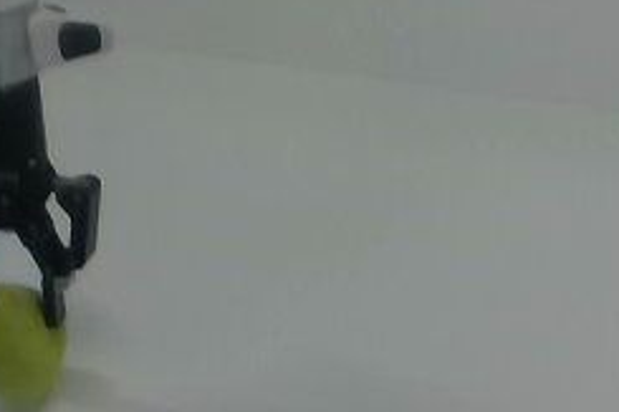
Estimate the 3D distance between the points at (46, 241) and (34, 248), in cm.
1.1
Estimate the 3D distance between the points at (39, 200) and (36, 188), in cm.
0.9
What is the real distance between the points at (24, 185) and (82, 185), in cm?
3.9
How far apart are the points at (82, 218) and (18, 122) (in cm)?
7.6
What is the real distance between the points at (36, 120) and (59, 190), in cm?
4.9
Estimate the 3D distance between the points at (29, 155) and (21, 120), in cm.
2.5
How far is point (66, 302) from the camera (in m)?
1.034
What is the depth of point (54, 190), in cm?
100.5
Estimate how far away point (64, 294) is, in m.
1.029
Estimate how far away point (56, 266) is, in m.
1.017
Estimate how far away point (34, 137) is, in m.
0.990
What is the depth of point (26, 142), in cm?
98.5
